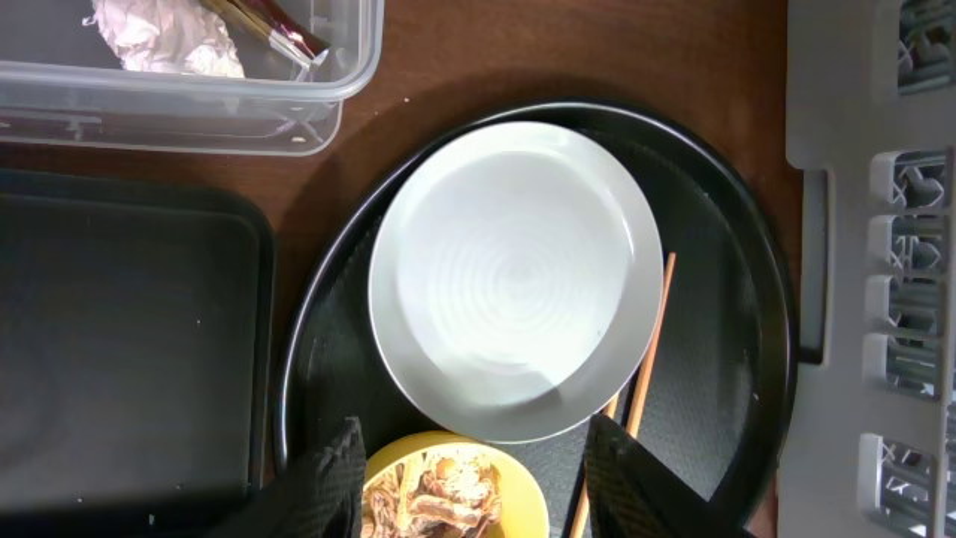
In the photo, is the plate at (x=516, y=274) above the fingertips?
Yes.
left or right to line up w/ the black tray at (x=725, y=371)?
Right, as far as I can tell.
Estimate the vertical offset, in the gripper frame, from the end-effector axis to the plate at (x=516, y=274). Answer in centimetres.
It's 6.2 centimetres down.
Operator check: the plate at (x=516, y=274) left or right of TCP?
Right!
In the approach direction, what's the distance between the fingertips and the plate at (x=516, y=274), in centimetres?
Looks like 19.8 centimetres.
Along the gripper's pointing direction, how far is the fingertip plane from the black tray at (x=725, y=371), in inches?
8.8 inches from the fingertips.
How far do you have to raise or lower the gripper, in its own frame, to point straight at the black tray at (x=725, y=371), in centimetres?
The gripper should go 15.7 centimetres down.
